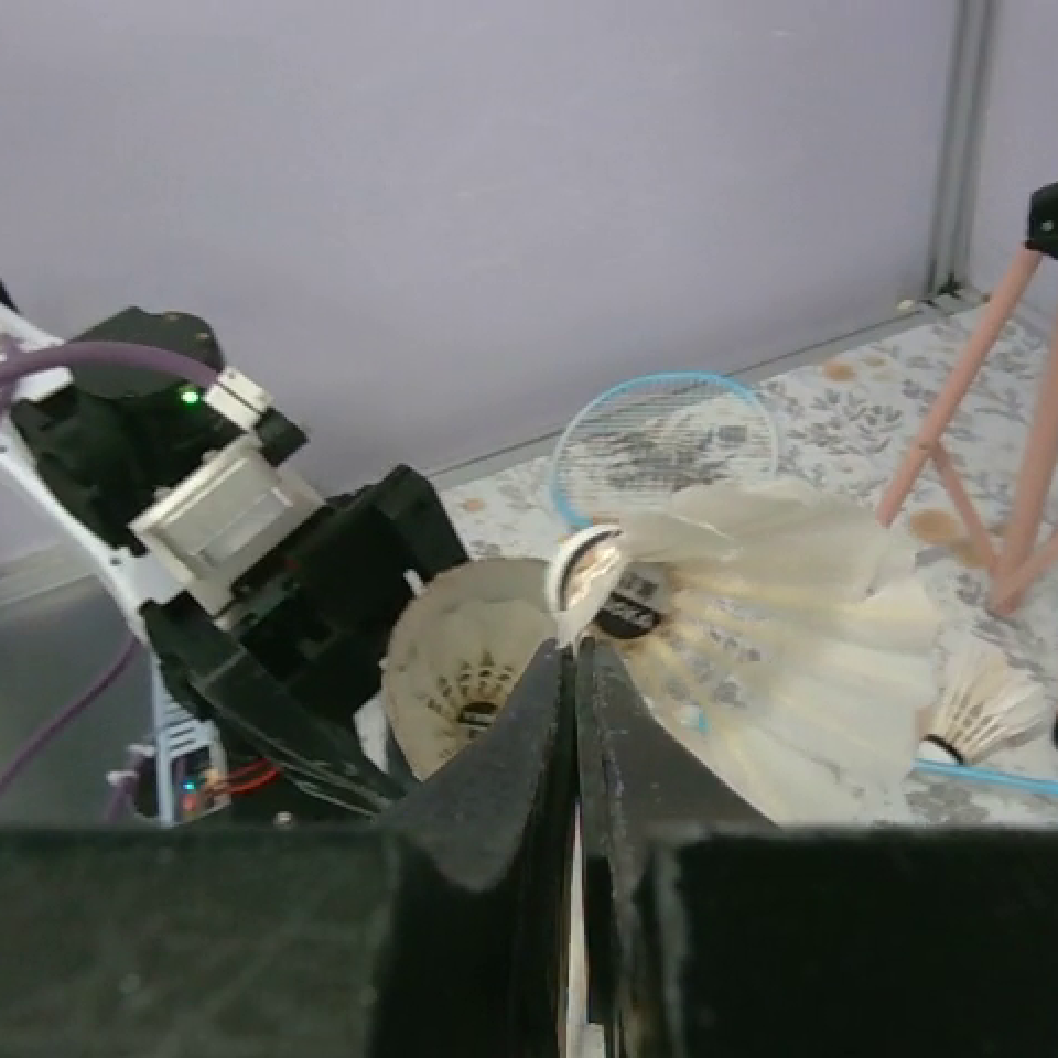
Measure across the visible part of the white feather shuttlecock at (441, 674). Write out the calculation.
Physical size ≈ 5.6 cm
Opposite edges: (396, 740), (522, 559)
Size in pixels = √((522 − 396)² + (740 − 559)²) = 221 px
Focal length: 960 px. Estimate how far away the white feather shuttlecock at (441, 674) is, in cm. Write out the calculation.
Distance = focal length × physical size ÷ size in pixels = 960 × 5.6 ÷ 221 = 24.3 cm
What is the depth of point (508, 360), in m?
0.911
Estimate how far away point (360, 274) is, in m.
0.806
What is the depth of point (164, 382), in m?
0.359
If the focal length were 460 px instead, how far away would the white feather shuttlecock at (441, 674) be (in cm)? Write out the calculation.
Distance = focal length × physical size ÷ size in pixels = 460 × 5.6 ÷ 221 = 11.7 cm
